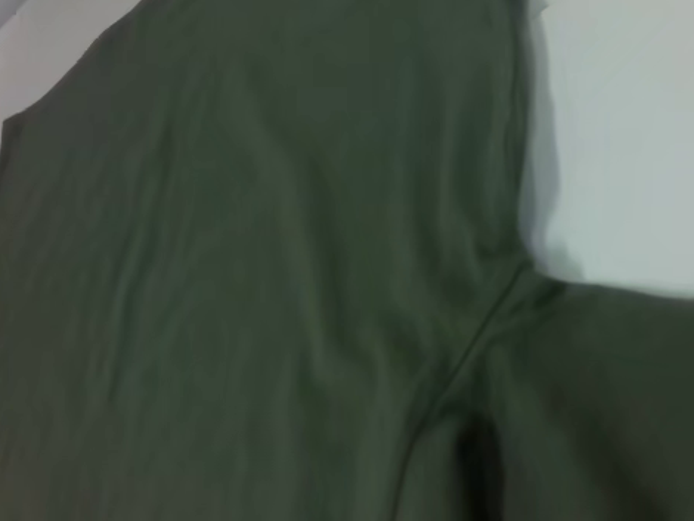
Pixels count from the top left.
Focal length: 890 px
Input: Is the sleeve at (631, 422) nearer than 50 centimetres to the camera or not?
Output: Yes
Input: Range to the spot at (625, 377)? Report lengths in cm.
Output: 24.2 centimetres
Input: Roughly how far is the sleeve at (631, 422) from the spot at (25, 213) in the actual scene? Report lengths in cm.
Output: 55.8 centimetres
